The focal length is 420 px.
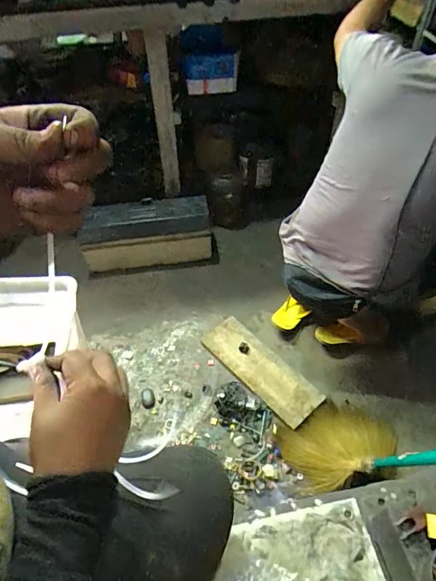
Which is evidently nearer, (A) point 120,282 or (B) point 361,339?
(B) point 361,339

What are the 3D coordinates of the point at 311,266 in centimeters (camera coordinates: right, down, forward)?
(26.2, -6.7, 116.8)

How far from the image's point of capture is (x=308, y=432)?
47.24 inches

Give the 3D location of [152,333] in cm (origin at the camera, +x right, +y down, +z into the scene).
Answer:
(-23.6, 15.5, 150.5)

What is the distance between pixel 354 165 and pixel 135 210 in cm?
81.6

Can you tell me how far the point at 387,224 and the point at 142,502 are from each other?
84.7cm

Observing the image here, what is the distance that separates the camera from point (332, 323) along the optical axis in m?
1.396

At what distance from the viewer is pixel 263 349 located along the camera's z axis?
1396 mm

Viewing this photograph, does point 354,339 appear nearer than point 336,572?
No

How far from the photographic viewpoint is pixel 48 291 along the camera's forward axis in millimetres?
1231

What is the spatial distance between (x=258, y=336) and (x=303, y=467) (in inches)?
17.99

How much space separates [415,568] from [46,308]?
1106 millimetres

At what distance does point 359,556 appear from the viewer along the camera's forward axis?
550 mm

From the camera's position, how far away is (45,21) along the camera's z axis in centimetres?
175.5

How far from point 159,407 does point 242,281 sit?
73.6cm

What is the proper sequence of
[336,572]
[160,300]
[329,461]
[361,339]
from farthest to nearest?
[160,300] > [361,339] > [329,461] > [336,572]

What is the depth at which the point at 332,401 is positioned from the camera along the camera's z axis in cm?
127.1

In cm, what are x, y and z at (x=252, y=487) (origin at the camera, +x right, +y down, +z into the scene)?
(9.3, 52.9, 111.8)

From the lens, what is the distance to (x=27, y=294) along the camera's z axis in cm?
123.5

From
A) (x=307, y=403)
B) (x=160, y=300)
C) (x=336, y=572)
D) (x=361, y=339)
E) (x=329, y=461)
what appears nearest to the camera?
(x=336, y=572)

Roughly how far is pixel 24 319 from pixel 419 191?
113.3cm

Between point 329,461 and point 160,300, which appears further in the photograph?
point 160,300

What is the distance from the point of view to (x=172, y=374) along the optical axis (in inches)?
53.43
